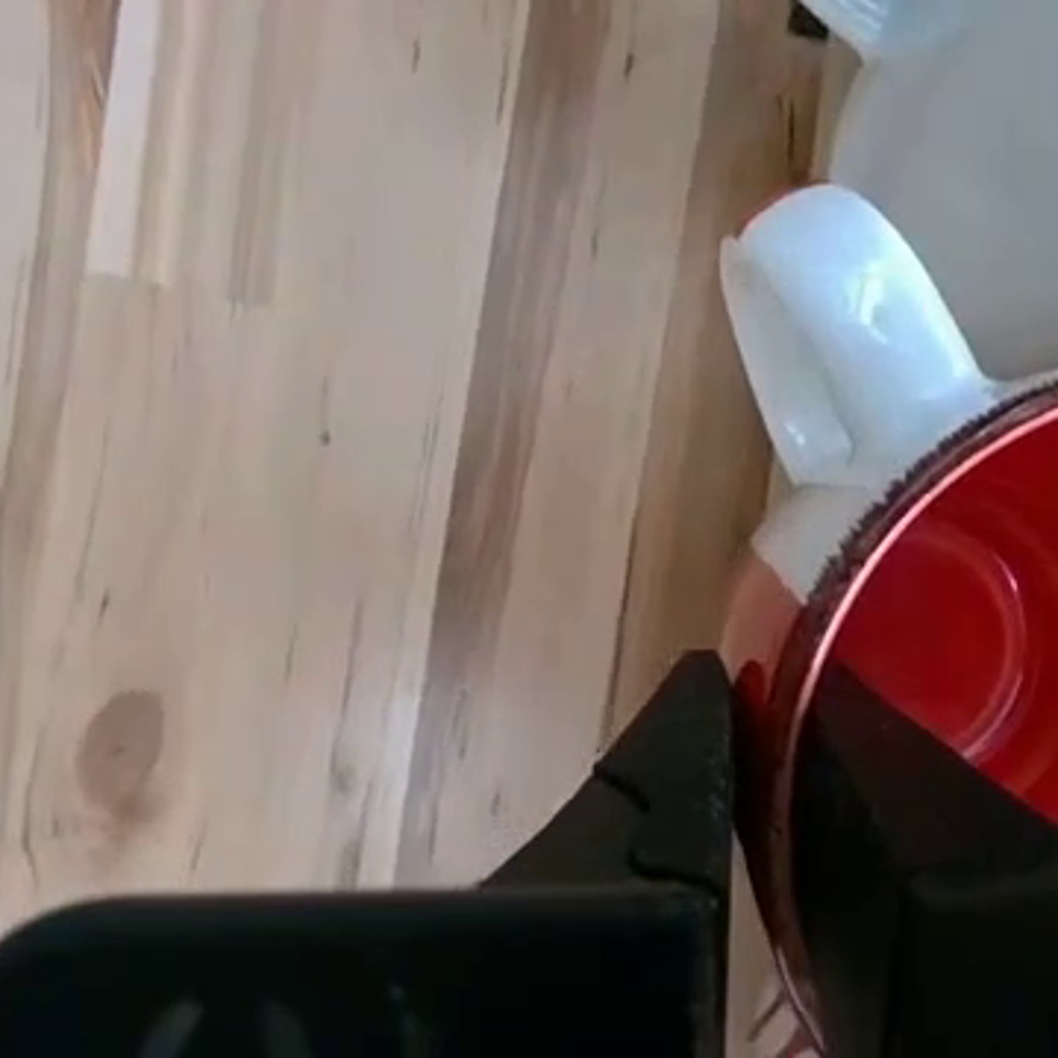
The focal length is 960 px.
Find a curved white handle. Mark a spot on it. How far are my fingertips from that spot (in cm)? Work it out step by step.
Where the fingertips would meet: at (757, 695), depth ~ 10.9 cm
Curved white handle: at (865, 377), depth ~ 10.6 cm
Ahead = object depth - fingertip depth = 10.6 - 10.9 = -0.3 cm
Right of the fingertips ~ 1.2 cm
Down from the fingertips ~ -3.6 cm
Straight-line distance = sqrt(ahead**2 + right**2 + down**2) = sqrt((-0.3)**2 + 1.2**2 + (-3.6)**2) = 3.8 cm
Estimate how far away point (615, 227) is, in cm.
23.0
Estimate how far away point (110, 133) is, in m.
0.210
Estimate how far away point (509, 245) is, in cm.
22.6
